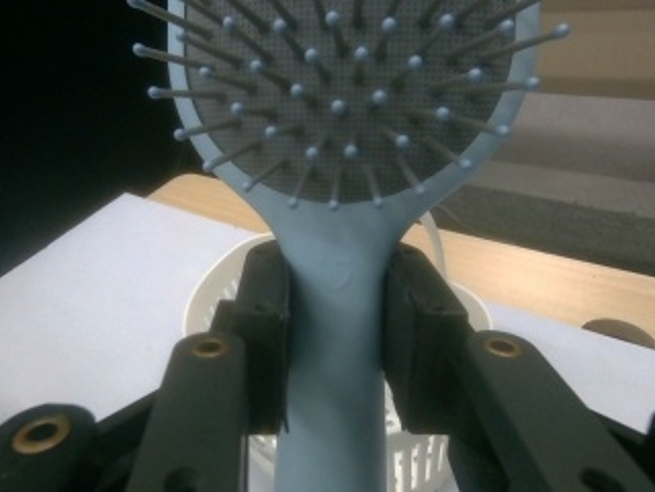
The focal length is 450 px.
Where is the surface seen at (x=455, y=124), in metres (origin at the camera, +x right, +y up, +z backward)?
(0.023, 0.022, -0.082)

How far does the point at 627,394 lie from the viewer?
0.288 metres

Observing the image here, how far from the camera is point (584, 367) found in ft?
1.001

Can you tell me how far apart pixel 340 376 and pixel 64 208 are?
0.768m

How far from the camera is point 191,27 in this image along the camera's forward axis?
0.078 metres

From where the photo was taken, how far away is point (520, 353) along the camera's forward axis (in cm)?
7.1

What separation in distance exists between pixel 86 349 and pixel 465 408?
0.382 m

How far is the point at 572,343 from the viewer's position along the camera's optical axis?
12.63 inches

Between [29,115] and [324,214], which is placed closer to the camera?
[324,214]

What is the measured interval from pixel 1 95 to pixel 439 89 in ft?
2.415

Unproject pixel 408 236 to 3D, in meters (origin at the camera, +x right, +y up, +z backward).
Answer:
(0.081, 0.009, -0.461)

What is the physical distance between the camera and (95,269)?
1.498ft

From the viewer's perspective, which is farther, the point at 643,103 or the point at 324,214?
the point at 643,103

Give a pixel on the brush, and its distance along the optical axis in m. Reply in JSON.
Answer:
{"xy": [340, 124], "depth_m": 0.083}

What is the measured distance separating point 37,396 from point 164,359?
104 millimetres

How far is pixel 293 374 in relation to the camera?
0.302ft

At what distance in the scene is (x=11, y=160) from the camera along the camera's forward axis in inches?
24.45

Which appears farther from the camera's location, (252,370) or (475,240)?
(475,240)
